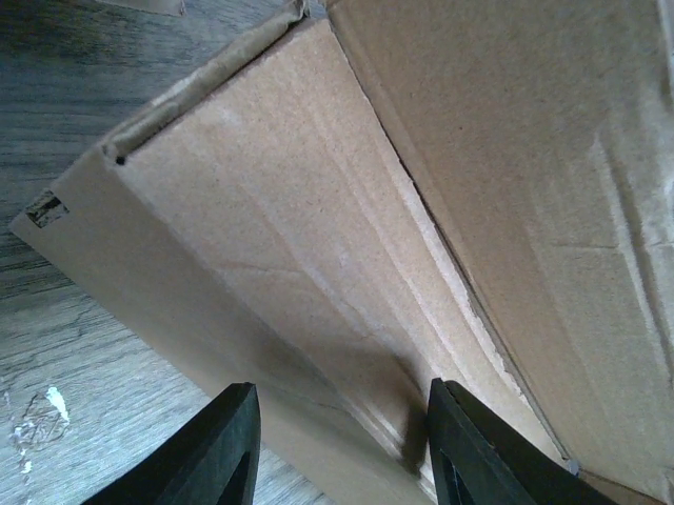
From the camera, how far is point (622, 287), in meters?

0.089 m

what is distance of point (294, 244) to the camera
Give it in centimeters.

7.7 cm

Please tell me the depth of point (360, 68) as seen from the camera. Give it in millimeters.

82 mm

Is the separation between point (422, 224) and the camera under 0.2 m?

yes

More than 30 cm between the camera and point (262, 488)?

no

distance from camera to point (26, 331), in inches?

4.6 in

